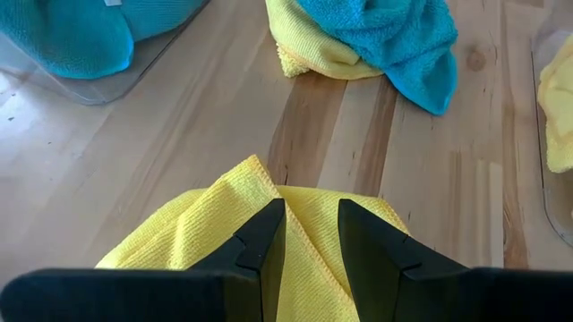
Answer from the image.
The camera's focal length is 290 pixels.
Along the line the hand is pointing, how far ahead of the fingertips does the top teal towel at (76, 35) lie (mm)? 146 mm
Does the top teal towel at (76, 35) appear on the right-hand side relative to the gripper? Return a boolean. false
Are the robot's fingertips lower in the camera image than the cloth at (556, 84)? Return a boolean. true
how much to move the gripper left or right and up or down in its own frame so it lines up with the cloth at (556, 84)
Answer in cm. 19.6 cm right; 3.8 cm up
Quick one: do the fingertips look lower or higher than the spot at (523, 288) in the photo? higher
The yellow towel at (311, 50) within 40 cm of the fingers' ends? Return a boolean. true
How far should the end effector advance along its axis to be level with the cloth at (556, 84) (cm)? 13.3 cm
